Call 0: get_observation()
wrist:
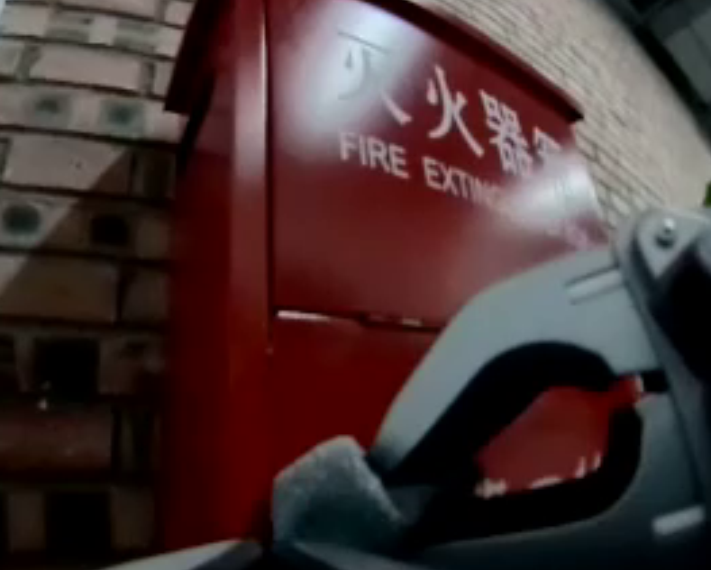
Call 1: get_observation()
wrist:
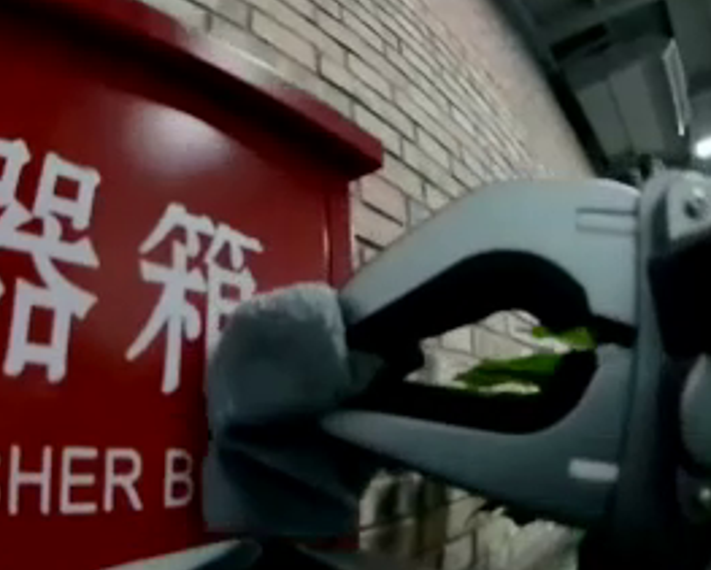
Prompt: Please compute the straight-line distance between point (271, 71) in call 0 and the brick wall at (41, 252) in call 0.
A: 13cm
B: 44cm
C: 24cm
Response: C

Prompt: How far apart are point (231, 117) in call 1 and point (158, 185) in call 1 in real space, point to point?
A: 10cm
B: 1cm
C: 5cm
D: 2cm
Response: C

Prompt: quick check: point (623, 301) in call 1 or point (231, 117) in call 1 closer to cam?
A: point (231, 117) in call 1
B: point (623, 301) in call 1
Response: B

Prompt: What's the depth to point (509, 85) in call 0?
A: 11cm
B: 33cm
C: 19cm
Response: B

